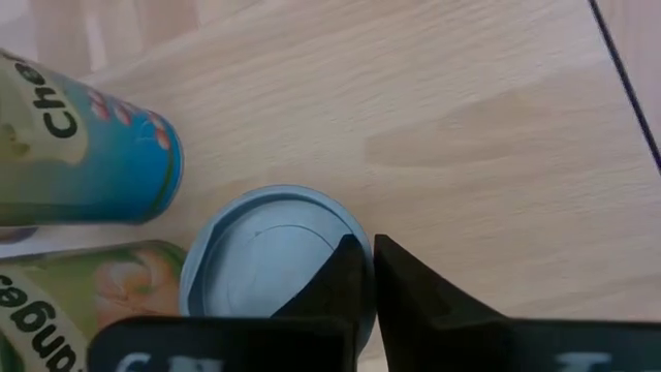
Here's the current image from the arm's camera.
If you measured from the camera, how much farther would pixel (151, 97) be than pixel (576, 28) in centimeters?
4.2 centimetres
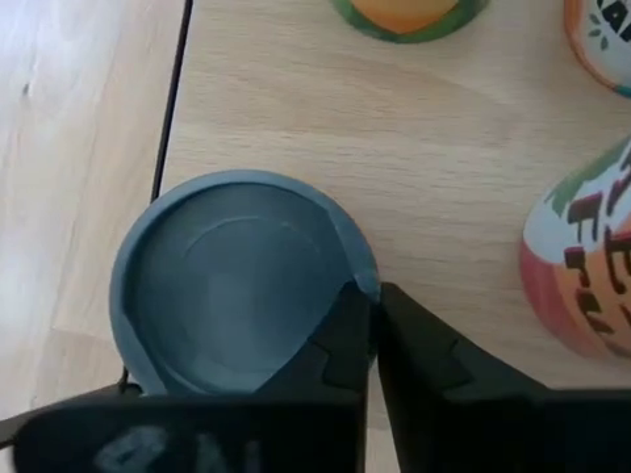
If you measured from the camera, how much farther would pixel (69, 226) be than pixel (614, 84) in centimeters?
8.1 centimetres
